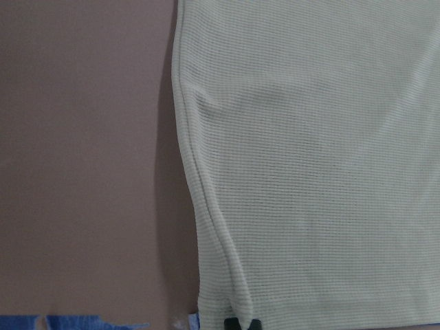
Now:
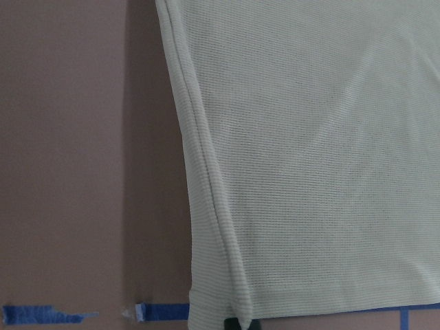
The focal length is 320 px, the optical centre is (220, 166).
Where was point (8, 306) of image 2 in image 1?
[52, 316]
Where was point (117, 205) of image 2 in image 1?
[167, 203]
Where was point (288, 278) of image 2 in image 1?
[354, 287]
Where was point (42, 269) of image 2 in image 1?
[87, 275]
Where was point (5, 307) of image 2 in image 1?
[48, 317]
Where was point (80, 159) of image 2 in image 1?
[127, 151]
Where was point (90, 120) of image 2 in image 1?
[136, 108]
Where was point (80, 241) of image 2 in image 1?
[128, 243]
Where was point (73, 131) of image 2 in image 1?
[119, 121]
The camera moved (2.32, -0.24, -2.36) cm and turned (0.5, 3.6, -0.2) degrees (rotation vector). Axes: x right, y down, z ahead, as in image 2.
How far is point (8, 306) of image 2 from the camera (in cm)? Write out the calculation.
Match in image 1: (52, 316)
Lens distortion: small
Corrected for the turn = (52, 316) rotated by (-0.5, -3.6, 0.2) degrees = (24, 324)
Shift in y = 324 - 306 = 18 px
Pixels from centre = 324 - 166 = 158 px
Depth = (focal length · move down - pixels from centre · move ahead) / shift = (320 · (-0.24) - 158 · (-2.36)) / 18 = (-76.8 - (-372.88)) / 18 = 296.08 / 18 = 16.4 cm
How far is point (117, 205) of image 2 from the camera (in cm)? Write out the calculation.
Match in image 1: (167, 203)
Lens distortion: small
Corrected for the turn = (167, 203) rotated by (-0.5, -3.6, 0.2) degrees = (146, 206)
Shift in x = 146 - 117 = 29 px
Pixels from centre = 146 - 220 = -74 px
Depth = (focal length · move right - pixels from centre · move ahead) / shift = (320 · 2.32 - (-74) · (-2.36)) / 29 = (742.4 - 174.64) / 29 = 567.76 / 29 = 19.6 cm
